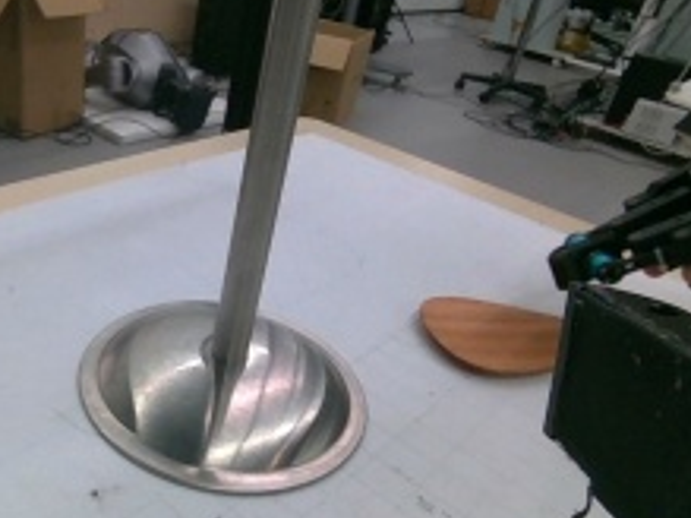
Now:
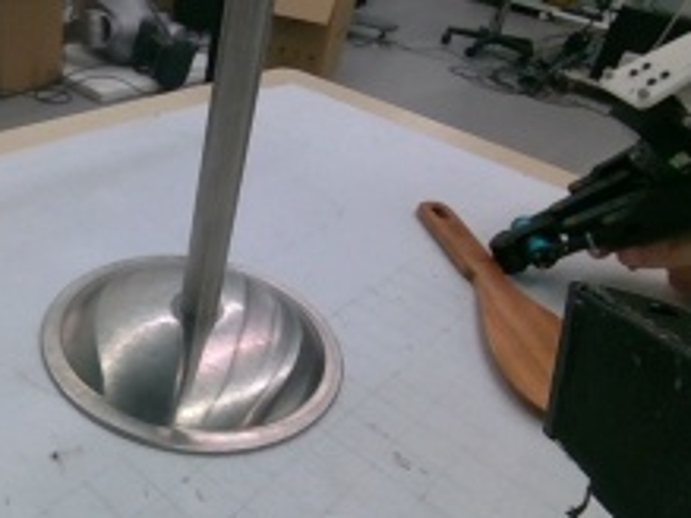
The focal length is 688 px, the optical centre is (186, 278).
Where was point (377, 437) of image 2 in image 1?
[401, 481]
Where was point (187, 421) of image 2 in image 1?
[218, 462]
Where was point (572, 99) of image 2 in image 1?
[586, 144]
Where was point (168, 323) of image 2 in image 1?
[198, 367]
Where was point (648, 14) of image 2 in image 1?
[660, 61]
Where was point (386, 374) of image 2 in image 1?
[409, 419]
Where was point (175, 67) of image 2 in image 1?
[193, 111]
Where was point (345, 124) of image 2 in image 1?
[364, 173]
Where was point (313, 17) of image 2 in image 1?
[330, 64]
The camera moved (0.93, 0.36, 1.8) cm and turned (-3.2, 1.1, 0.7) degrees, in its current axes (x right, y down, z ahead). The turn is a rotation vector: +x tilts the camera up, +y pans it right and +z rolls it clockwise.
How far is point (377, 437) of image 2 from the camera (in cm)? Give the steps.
In image 1: (401, 481)
Lens distortion: small
With the camera's turn undone = (401, 481) rotated by (3.2, -1.1, -0.7) degrees = (386, 436)
Parallax in x = 386 − 377 = 9 px, too small to triangulate
Depth ≈ 30.9 cm
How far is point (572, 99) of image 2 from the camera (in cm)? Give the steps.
In image 1: (586, 144)
Lens distortion: small
With the camera's turn undone = (586, 144) rotated by (3.2, -1.1, -0.7) degrees = (572, 101)
Parallax in y = 101 − 99 = 2 px, too small to triangulate
Depth ≈ 327.0 cm
